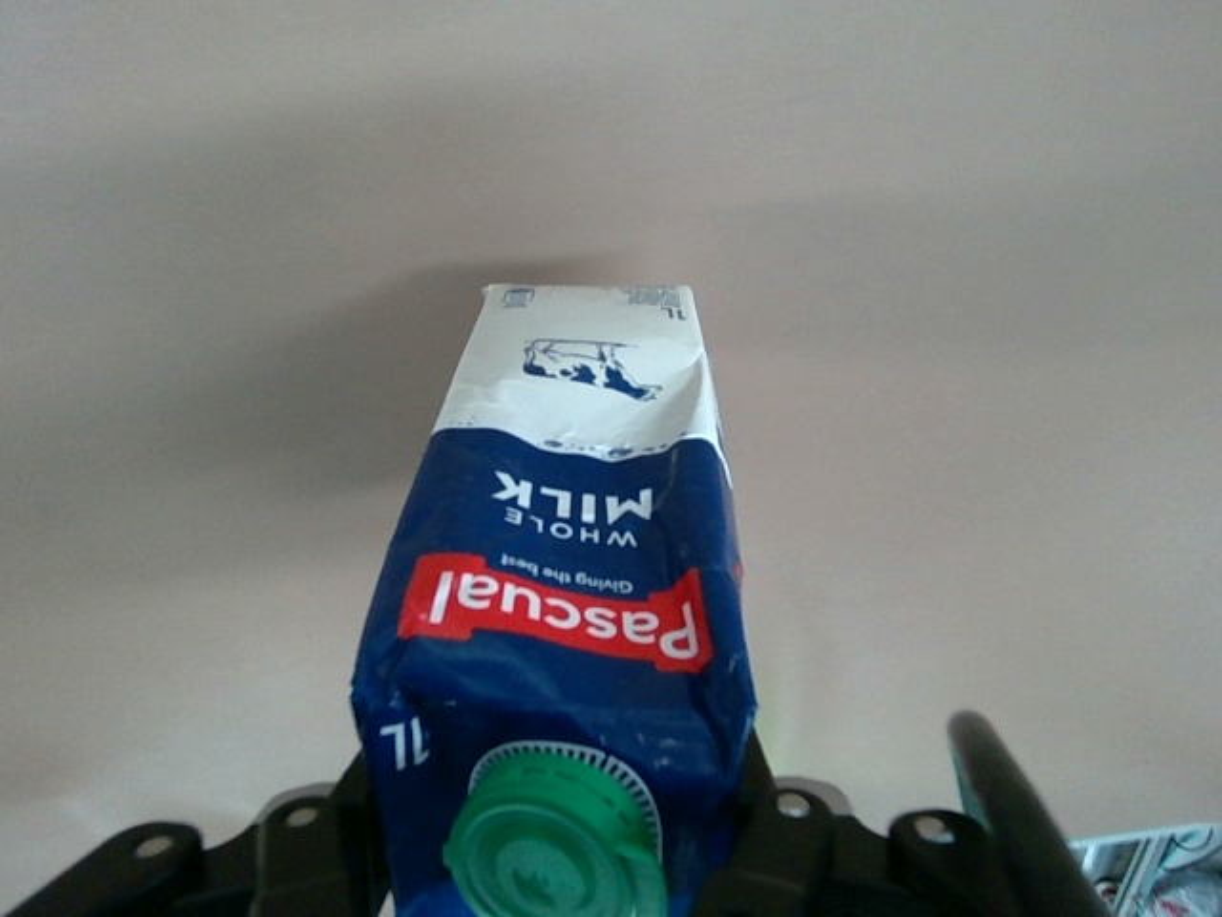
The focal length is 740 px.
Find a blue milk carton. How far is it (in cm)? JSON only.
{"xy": [554, 696], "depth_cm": 11.2}
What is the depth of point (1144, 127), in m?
0.371
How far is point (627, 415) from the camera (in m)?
0.188
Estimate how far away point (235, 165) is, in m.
0.350
